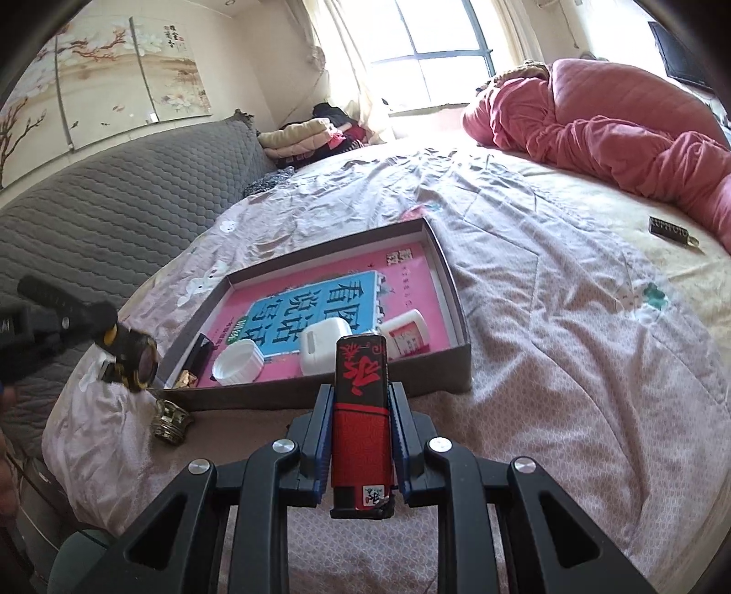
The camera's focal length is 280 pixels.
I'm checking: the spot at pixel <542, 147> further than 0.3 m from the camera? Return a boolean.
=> true
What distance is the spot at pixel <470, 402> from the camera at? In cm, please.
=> 15.6 cm
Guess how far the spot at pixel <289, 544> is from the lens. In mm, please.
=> 118 mm
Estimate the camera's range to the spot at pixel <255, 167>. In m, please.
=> 1.462 m
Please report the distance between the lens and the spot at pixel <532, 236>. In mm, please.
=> 284 mm
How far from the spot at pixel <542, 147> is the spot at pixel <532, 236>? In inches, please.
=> 19.6 in
